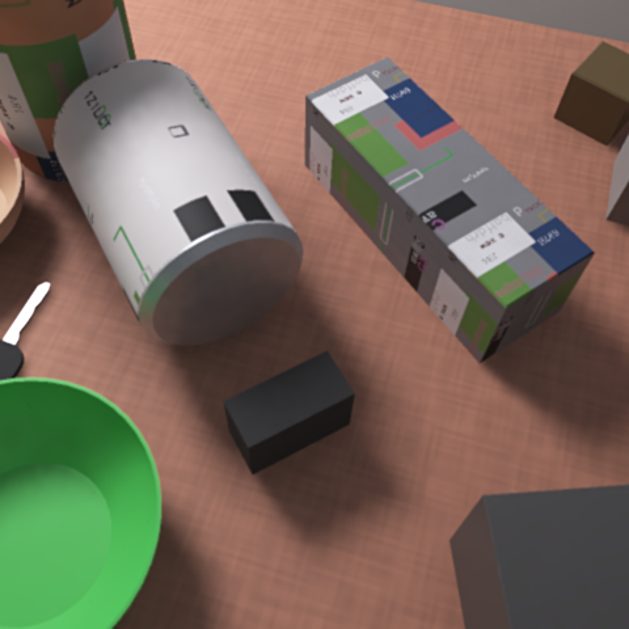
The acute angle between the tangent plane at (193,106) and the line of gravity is 54 degrees.
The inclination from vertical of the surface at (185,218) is 79 degrees.
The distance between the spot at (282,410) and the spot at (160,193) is 3.8 inches.
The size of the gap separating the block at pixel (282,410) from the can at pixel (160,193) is 1.5 inches.
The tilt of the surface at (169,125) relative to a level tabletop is 11 degrees.
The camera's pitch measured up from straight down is 31 degrees.
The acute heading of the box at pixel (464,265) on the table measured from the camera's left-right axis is 56 degrees.
